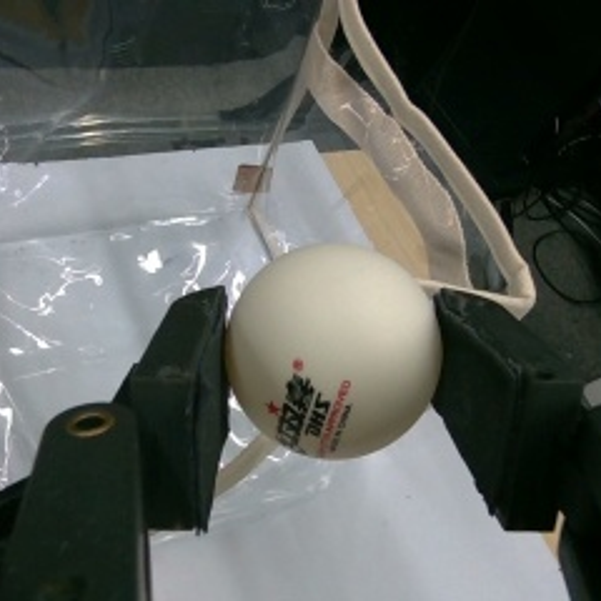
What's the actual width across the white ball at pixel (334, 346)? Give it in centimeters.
Roughly 3.3 centimeters.

